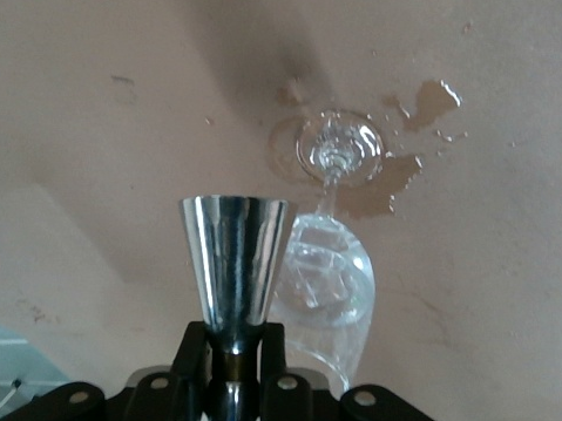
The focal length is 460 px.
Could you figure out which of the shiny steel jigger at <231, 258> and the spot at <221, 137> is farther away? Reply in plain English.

The spot at <221, 137> is more distant.

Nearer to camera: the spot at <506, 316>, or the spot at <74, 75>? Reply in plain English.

The nearer one is the spot at <74, 75>.

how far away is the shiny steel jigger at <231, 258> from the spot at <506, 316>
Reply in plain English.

Around 38.4 centimeters.

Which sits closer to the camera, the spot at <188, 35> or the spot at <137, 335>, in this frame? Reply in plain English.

That's the spot at <188, 35>.

